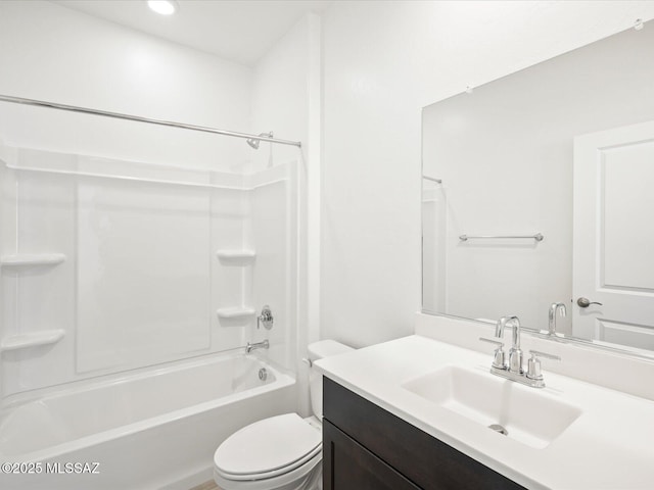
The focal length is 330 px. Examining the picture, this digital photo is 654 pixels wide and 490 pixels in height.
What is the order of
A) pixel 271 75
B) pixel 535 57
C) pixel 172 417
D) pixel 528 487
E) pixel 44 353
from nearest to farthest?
pixel 528 487
pixel 535 57
pixel 172 417
pixel 44 353
pixel 271 75

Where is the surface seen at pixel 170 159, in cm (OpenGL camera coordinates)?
(-114, 62, -240)

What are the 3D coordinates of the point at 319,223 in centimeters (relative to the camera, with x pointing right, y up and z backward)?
(-5, 14, -212)

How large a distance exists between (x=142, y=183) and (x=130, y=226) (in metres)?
0.30

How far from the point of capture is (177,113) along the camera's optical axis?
95.9 inches

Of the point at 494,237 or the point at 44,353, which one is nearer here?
the point at 494,237

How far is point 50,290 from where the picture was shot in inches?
76.9

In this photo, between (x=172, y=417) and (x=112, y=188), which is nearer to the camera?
(x=172, y=417)

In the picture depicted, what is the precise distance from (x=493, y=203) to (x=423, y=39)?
0.80 m

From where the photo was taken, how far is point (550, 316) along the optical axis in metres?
1.07

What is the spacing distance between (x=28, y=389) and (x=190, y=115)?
2014 mm

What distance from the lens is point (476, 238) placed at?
130 cm

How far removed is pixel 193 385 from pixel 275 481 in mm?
1215

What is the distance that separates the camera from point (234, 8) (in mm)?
2008

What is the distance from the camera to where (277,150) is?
2.37m

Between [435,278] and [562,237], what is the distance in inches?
19.5

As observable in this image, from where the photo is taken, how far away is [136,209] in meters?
2.23

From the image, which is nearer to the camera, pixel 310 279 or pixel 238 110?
pixel 310 279

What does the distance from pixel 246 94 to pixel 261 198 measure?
93 cm

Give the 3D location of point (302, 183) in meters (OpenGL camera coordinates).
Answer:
(-0.15, 0.40, -2.12)

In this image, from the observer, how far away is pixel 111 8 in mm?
2021

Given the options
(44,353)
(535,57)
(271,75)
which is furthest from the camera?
(271,75)

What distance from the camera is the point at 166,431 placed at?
1.58 metres
